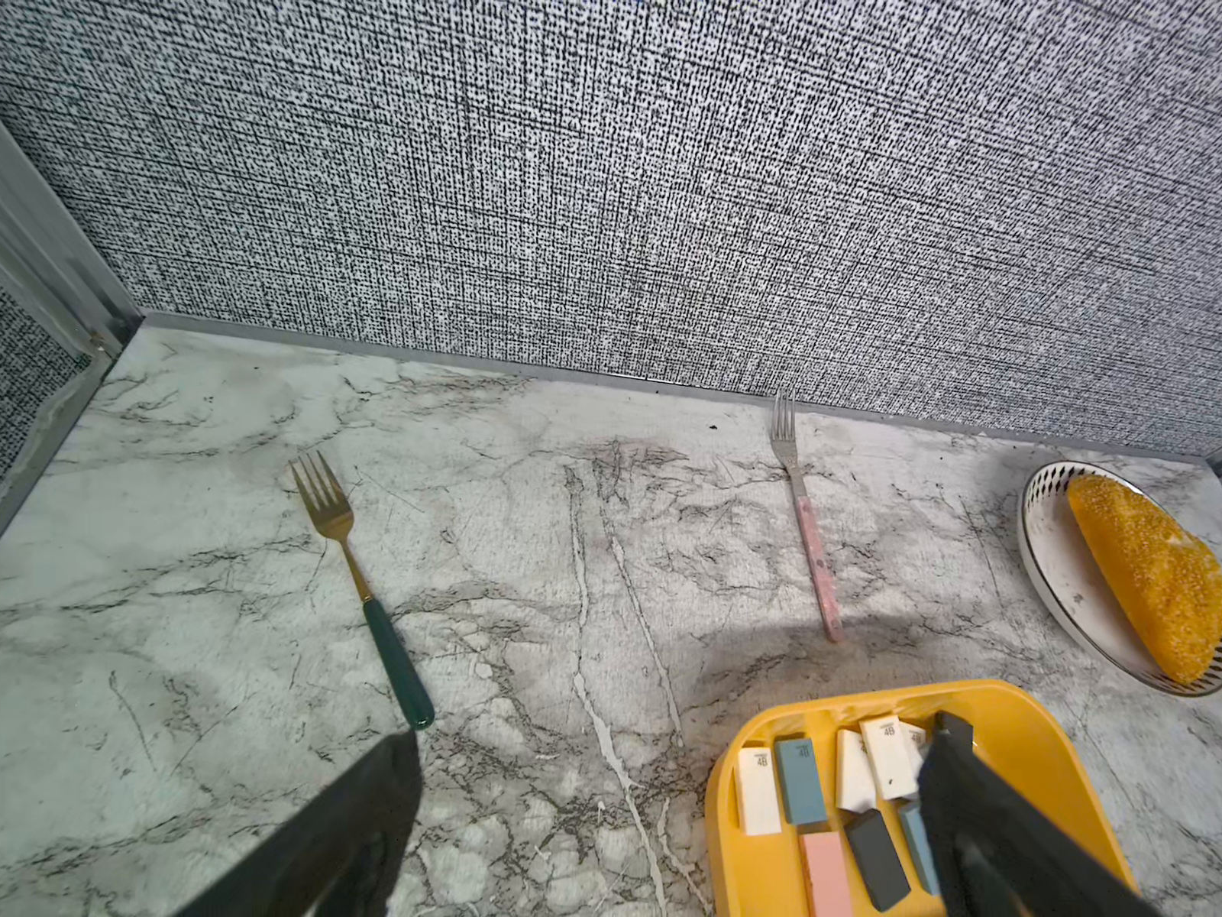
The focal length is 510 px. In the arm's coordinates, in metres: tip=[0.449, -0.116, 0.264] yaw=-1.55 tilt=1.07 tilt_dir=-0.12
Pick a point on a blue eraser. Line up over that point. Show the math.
Blue eraser: pixel (792, 750)
Where the gripper would land: (554, 805)
Error right in the picture ≈ 0.142 m
Error up in the picture ≈ 0.028 m
Picture right, in the arm's axes = (cos(yaw), sin(yaw)) = (cos(-1.55), sin(-1.55)) = (0.021, -1.000)
Picture up, in the arm's axes = (-sin(yaw), cos(yaw)) = (1.000, 0.021)
Move = error right × picture right + error up × picture up = 0.142 × (0.021, -1.000) + 0.028 × (1.000, 0.021) = (0.031, -0.141) m
Goal = tip + move = (0.449, -0.116) + (0.031, -0.141) = (0.480, -0.257) m
Distance to move = √(0.031² + (-0.141)²) = 0.144 m
Already lined up (within 0.02 m)? 0.144 ≥ 0.02, so no
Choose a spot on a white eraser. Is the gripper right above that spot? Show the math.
White eraser: pixel (853, 766)
Where the gripper would land: (554, 805)
Error right in the picture ≈ 0.184 m
Error up in the picture ≈ 0.021 m
Picture right, in the arm's axes = (cos(yaw), sin(yaw)) = (cos(-1.55), sin(-1.55)) = (0.021, -1.000)
Picture up, in the arm's axes = (-sin(yaw), cos(yaw)) = (1.000, 0.021)
Move = error right × picture right + error up × picture up = 0.184 × (0.021, -1.000) + 0.021 × (1.000, 0.021) = (0.025, -0.184) m
Goal = tip + move = (0.449, -0.116) + (0.025, -0.184) = (0.474, -0.300) m
Distance to move = √(0.025² + (-0.184)²) = 0.186 m
Lined up (within 0.02 m)? 0.186 ≥ 0.02, so no
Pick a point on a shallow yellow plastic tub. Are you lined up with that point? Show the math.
Shallow yellow plastic tub: pixel (1021, 743)
Where the gripper would land: (554, 805)
Error right in the picture ≈ 0.297 m
Error up in the picture ≈ 0.033 m
Picture right, in the arm's axes = (cos(yaw), sin(yaw)) = (cos(-1.55), sin(-1.55)) = (0.021, -1.000)
Picture up, in the arm's axes = (-sin(yaw), cos(yaw)) = (1.000, 0.021)
Move = error right × picture right + error up × picture up = 0.297 × (0.021, -1.000) + 0.033 × (1.000, 0.021) = (0.039, -0.296) m
Goal = tip + move = (0.449, -0.116) + (0.039, -0.296) = (0.488, -0.412) m
Distance to move = √(0.039² + (-0.296)²) = 0.299 m
Lined up (within 0.02 m)? 0.299 ≥ 0.02, so no
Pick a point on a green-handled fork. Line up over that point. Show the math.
Green-handled fork: pixel (324, 498)
Where the gripper would land: (554, 805)
Error right in the picture ≈ -0.175 m
Error up in the picture ≈ 0.167 m
Picture right, in the arm's axes = (cos(yaw), sin(yaw)) = (cos(-1.55), sin(-1.55)) = (0.021, -1.000)
Picture up, in the arm's axes = (-sin(yaw), cos(yaw)) = (1.000, 0.021)
Move = error right × picture right + error up × picture up = -0.175 × (0.021, -1.000) + 0.167 × (1.000, 0.021) = (0.163, 0.179) m
Goal = tip + move = (0.449, -0.116) + (0.163, 0.179) = (0.612, 0.063) m
Distance to move = √(0.163² + 0.179²) = 0.242 m
Already lined up (within 0.02 m)? 0.242 ≥ 0.02, so no
